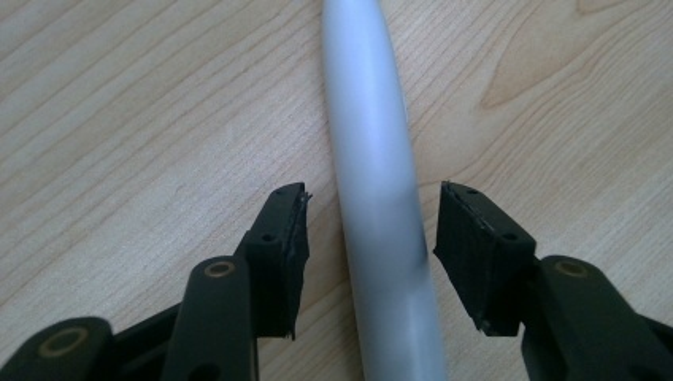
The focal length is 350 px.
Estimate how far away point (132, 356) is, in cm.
6.0
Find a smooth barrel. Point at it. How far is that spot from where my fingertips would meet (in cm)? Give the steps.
Where the fingertips would meet: at (366, 213), depth ≈ 11.4 cm
Smooth barrel: at (394, 291), depth ≈ 8.7 cm
Ahead = object depth - fingertip depth = 8.7 - 11.4 = -2.7 cm
Right of the fingertips ≈ 0.5 cm
Down from the fingertips ≈ 1.8 cm
Distance = √(ahead² + right² + down²) = √((-2.7)² + 0.5² + 1.8²) = 3.3 cm
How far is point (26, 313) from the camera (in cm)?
11.1
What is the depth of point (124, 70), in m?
0.119
